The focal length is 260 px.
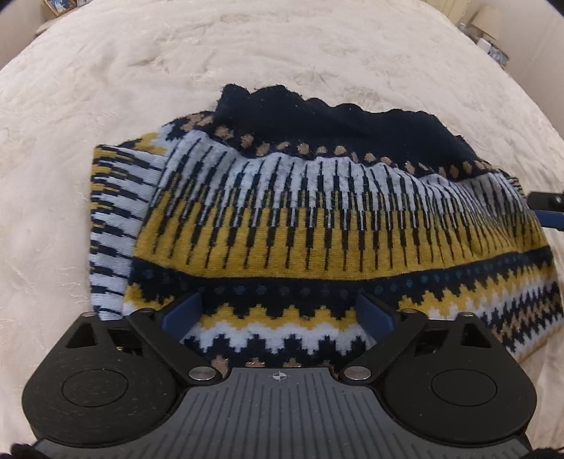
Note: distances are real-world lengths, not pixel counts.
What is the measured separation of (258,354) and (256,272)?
0.045m

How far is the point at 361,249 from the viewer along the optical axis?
0.511ft

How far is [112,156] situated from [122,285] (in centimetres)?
9.0

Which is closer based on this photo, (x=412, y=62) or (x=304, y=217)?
(x=304, y=217)

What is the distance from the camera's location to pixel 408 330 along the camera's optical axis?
0.261 ft

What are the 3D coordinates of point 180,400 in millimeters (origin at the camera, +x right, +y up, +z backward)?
(-24, -39, -50)

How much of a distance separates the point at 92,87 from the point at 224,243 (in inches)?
10.57

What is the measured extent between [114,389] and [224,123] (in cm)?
18.3

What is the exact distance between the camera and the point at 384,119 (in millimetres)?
216

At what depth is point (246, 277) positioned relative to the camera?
0.143 m

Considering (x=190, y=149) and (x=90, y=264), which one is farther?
(x=190, y=149)

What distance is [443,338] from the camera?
7.7 centimetres

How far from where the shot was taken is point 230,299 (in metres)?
0.138

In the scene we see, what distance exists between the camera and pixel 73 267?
0.129 meters

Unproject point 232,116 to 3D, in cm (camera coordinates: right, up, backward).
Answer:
(-3.7, 9.4, -18.6)

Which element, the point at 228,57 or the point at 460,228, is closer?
the point at 460,228

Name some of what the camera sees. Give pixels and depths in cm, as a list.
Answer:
- small knitted sweater (317, 219): 16.0 cm
- cream bedspread (176, 71): 24.3 cm

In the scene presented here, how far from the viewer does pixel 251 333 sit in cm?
12.9
